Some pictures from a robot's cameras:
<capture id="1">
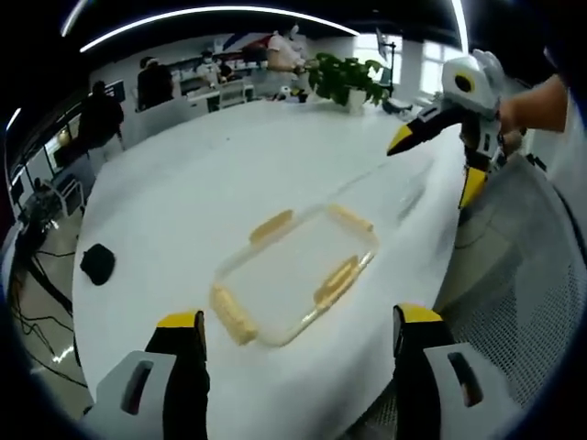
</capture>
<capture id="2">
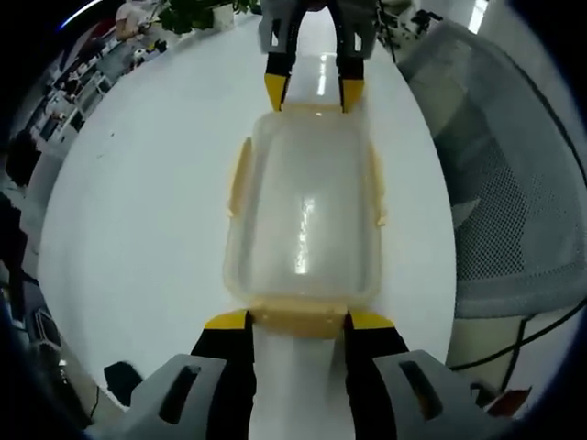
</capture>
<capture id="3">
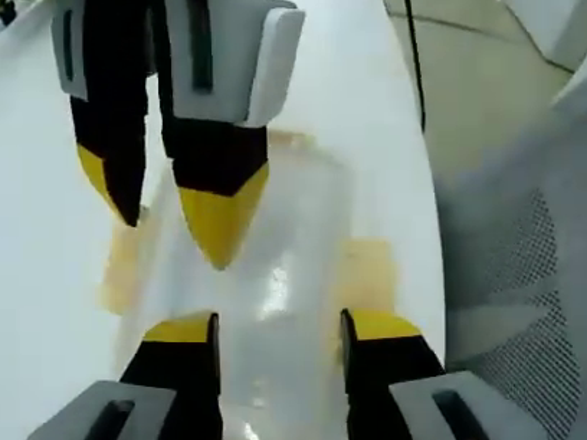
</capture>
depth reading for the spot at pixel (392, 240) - 23 centimetres.
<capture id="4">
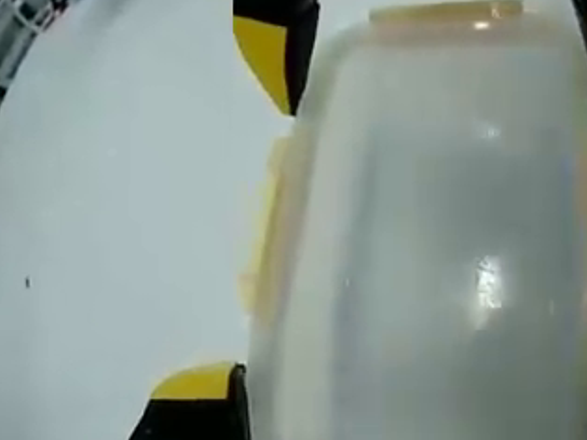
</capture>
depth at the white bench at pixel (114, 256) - 30 centimetres.
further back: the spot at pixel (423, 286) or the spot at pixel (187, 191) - The spot at pixel (187, 191).
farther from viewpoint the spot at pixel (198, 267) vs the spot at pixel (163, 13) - The spot at pixel (163, 13).
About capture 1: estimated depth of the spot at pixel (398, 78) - 325 centimetres.
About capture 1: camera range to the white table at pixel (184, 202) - 30 centimetres.
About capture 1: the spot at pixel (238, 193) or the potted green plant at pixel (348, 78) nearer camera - The spot at pixel (238, 193).
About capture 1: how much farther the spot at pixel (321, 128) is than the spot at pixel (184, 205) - 26 centimetres.
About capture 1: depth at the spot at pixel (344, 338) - 15 centimetres.
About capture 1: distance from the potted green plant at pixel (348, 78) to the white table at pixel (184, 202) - 78 centimetres.
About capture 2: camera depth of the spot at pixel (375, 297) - 14 centimetres.
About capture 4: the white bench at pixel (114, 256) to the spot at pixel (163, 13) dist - 28 centimetres.
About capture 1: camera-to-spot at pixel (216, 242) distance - 24 centimetres.
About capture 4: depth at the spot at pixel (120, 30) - 46 centimetres.
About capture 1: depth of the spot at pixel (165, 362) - 5 centimetres.
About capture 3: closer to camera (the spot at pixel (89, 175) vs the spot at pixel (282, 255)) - The spot at pixel (89, 175).
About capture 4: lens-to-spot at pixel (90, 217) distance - 34 centimetres.
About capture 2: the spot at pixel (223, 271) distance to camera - 16 centimetres.
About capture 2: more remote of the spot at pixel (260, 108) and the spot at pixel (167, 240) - The spot at pixel (260, 108).
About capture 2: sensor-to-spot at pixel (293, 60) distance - 13 centimetres.
